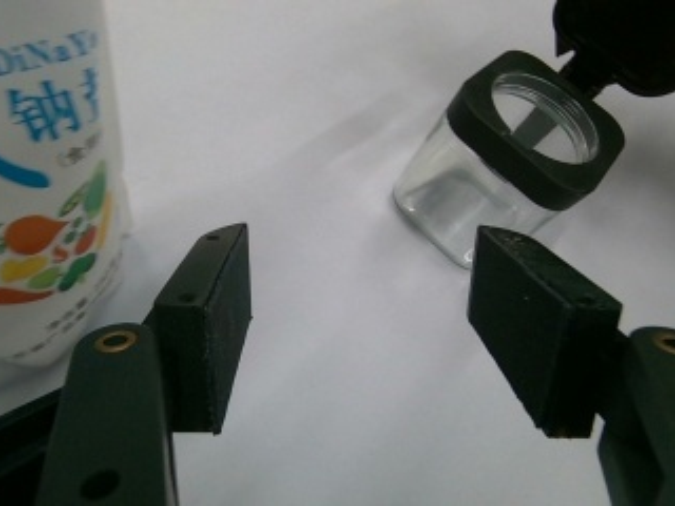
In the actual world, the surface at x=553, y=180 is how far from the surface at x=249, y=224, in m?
0.141
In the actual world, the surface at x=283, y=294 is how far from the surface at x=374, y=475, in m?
0.089
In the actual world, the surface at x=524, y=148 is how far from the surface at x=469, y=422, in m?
0.127
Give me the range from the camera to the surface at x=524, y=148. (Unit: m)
0.197
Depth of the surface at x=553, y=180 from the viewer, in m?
0.194
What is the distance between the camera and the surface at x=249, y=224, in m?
0.232
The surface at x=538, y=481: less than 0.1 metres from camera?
no
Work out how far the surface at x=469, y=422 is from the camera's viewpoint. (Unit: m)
0.217
